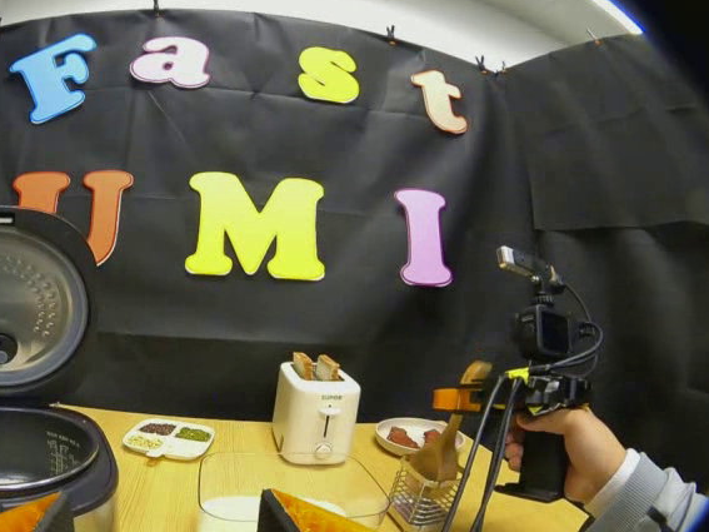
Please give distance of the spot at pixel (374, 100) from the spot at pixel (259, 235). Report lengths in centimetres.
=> 59.6
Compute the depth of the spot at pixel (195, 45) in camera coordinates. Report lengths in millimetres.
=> 934
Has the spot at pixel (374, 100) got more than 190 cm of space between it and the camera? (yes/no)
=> no
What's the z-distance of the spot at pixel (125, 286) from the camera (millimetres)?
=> 771
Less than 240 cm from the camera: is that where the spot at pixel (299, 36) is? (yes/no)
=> yes
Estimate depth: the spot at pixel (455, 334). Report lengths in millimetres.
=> 1024
